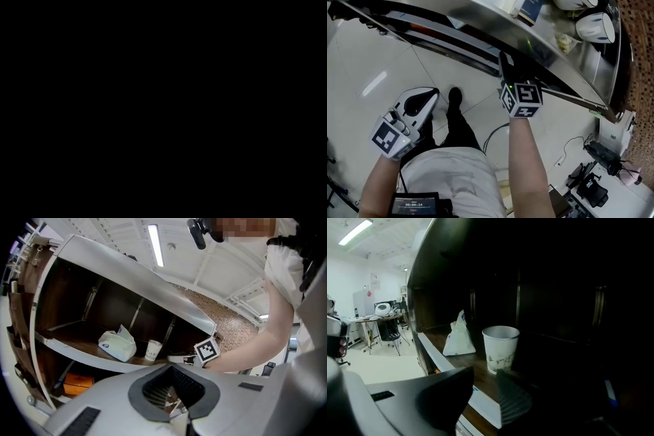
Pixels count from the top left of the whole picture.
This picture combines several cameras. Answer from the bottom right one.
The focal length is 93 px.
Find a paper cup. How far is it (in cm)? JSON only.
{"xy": [501, 349], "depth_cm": 15.0}
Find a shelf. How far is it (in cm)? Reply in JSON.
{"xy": [430, 350], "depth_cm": 26.4}
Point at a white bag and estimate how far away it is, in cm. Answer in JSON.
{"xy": [457, 336], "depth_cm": 23.7}
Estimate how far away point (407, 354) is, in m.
1.359
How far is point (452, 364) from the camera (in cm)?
19.9
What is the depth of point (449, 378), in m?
0.066
